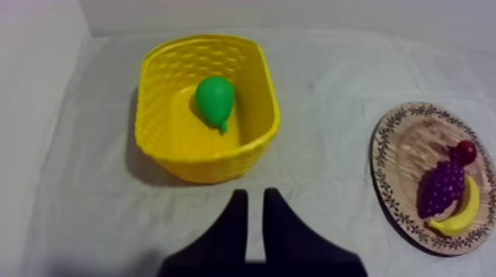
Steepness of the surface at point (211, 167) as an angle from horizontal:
83 deg
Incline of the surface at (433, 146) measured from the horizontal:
1 deg
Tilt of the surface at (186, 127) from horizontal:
0 deg
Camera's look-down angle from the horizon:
59 deg
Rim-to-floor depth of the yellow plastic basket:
113 millimetres
